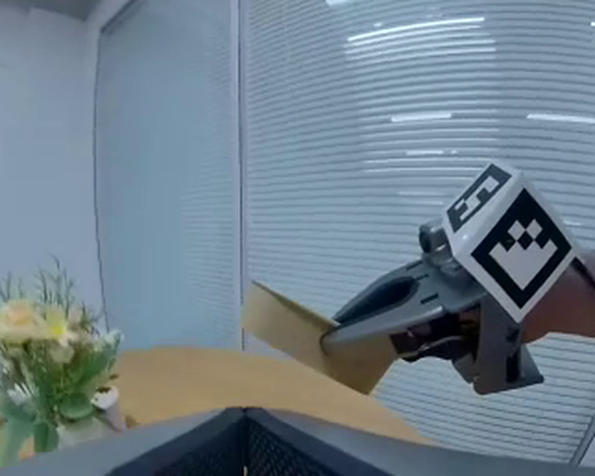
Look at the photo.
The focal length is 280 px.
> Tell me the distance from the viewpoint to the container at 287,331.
22cm.
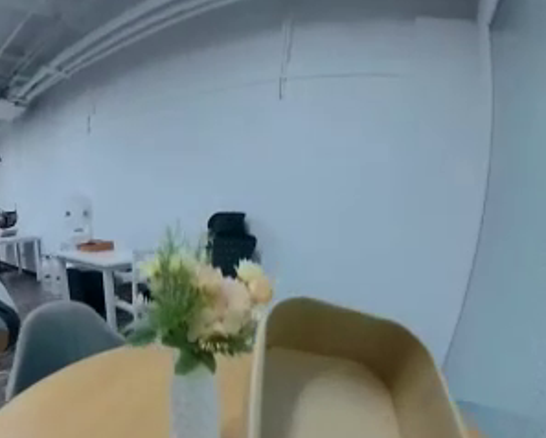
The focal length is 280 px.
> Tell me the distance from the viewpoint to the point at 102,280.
234cm.
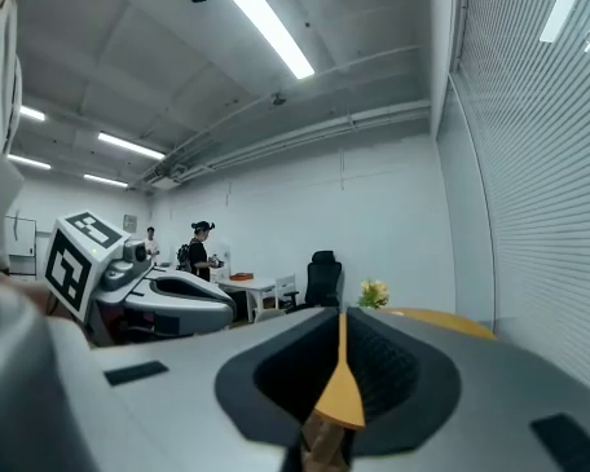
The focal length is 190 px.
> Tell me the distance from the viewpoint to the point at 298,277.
307cm.
